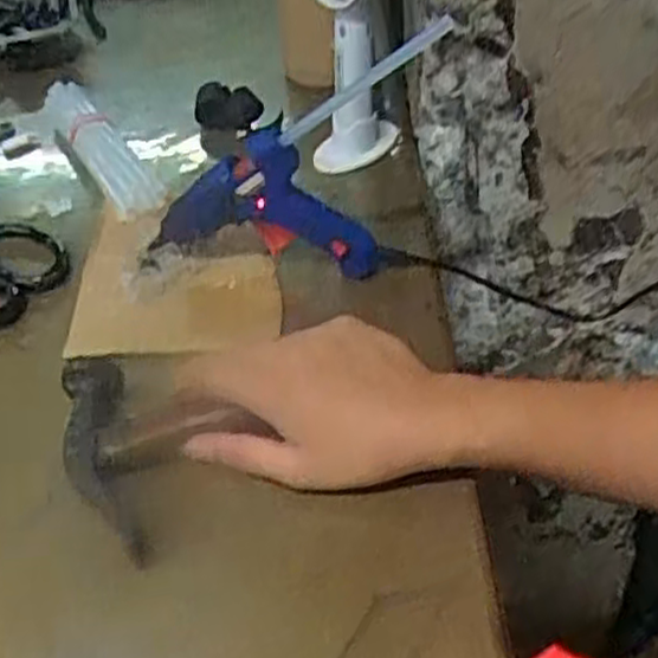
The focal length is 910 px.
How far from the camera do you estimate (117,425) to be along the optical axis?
1.529 ft

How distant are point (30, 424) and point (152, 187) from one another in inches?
8.37

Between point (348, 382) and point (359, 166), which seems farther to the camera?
point (359, 166)

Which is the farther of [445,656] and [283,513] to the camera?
[283,513]

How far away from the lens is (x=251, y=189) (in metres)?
0.55

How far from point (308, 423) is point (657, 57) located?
1.040 feet

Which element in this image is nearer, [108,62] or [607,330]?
[607,330]

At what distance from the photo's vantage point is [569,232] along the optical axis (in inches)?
25.57

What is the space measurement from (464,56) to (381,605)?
0.35 m

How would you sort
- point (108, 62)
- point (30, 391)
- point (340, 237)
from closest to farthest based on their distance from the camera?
point (30, 391)
point (340, 237)
point (108, 62)

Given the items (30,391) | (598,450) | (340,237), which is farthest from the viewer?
(340,237)

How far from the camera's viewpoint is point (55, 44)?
2.802 feet

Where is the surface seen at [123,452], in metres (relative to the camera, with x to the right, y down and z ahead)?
(-0.105, 0.063, 0.458)

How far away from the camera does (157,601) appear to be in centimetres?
41.3

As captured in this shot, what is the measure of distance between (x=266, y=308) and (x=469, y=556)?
21.5 cm

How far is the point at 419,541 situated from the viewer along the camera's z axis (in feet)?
1.39

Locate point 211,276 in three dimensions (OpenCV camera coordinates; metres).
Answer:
(-0.077, -0.034, 0.595)

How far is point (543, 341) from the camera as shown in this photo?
2.365 ft

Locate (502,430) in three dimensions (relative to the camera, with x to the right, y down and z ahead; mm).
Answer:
(84, 49, 440)

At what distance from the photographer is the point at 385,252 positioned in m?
0.58

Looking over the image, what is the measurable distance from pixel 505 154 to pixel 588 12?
111 mm

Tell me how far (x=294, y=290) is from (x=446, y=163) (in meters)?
0.20

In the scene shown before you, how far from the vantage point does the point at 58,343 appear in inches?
21.31
